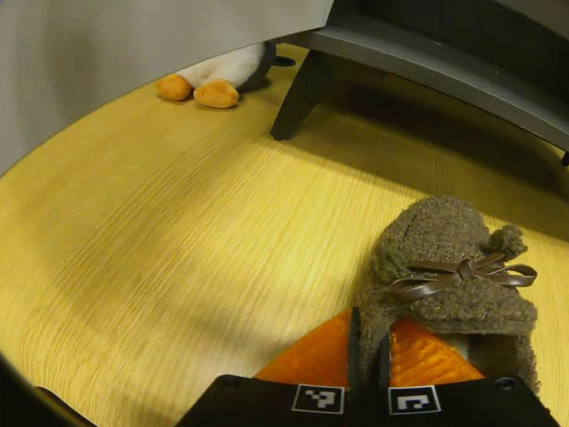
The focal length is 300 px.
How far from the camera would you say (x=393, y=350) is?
0.098 metres

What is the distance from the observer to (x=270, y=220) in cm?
21.1

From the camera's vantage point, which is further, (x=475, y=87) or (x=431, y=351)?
(x=475, y=87)

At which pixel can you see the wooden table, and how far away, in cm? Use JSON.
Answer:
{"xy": [163, 238], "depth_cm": 19.1}

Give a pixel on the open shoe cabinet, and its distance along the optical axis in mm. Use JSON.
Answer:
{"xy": [489, 88], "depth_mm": 172}

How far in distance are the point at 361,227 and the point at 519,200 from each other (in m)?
0.212

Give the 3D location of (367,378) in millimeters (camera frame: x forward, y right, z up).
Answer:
(87, 24, -69)

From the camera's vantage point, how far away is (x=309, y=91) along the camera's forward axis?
0.242m

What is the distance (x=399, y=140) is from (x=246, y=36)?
0.236 m

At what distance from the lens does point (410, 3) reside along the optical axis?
0.316 m

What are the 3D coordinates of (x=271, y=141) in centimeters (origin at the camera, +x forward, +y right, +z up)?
(27.6, -1.5, 7.8)

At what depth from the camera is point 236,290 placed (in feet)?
0.562

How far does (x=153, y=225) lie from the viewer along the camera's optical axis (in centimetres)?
19.6

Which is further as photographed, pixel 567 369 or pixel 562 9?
pixel 562 9

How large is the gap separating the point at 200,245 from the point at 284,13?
0.177 meters

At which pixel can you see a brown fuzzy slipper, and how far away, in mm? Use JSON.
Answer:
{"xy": [448, 265], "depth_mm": 119}

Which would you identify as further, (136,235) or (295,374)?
(136,235)

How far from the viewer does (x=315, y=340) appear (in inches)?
4.52

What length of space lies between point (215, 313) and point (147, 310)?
0.144 ft

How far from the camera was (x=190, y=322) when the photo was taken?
0.153m
